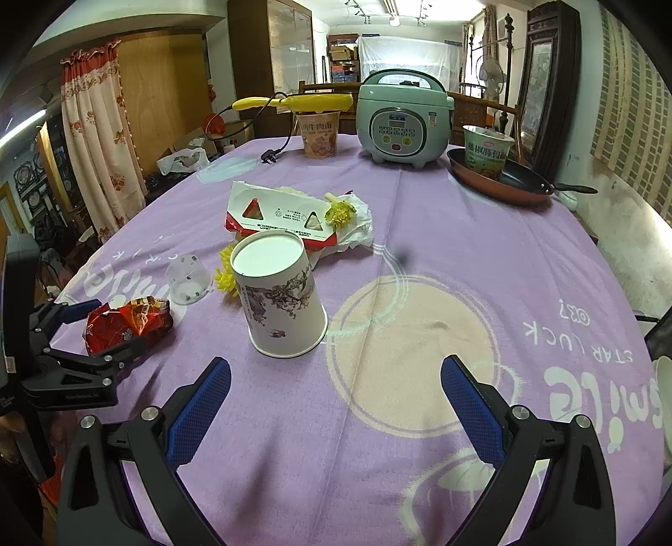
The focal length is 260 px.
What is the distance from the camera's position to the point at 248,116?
196.3 cm

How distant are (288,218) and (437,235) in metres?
0.189

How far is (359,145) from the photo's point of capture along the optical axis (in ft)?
2.082

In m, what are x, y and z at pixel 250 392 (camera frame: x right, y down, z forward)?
(-0.067, 0.082, 0.178)

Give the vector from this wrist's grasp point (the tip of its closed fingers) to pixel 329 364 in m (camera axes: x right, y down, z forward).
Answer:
(-0.007, 0.025, 0.066)

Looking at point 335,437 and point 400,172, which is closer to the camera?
point 335,437

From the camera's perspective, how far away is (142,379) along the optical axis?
0.178m

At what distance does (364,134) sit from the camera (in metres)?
0.474

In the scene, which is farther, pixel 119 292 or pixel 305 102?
pixel 305 102

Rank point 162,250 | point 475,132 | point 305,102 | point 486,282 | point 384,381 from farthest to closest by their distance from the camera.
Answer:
1. point 305,102
2. point 475,132
3. point 162,250
4. point 486,282
5. point 384,381

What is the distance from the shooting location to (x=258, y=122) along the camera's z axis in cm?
198.2

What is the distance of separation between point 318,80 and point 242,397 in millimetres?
4015

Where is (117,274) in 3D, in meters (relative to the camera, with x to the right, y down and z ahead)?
(-0.329, -0.017, 0.282)

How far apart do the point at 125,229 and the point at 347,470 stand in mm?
552

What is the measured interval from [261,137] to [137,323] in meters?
2.439

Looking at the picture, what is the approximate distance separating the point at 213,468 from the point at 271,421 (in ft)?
0.193

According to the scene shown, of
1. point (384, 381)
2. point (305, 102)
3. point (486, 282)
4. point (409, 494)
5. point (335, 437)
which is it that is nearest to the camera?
point (409, 494)

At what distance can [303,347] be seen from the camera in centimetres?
20.1

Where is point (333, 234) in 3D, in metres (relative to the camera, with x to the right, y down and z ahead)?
(-0.004, -0.055, 0.273)

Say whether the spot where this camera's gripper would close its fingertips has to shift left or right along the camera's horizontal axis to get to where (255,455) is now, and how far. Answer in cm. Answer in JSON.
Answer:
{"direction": "left", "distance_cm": 5.7}

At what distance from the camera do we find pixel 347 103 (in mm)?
469

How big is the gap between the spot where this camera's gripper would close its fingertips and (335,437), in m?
0.071

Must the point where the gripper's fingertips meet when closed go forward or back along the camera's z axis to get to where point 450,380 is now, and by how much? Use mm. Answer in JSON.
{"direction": "back", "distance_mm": 29}

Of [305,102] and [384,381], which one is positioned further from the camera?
[305,102]

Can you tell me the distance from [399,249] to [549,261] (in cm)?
22.6

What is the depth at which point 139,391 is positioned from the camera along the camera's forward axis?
169 millimetres

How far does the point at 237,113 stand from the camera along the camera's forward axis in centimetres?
194.8
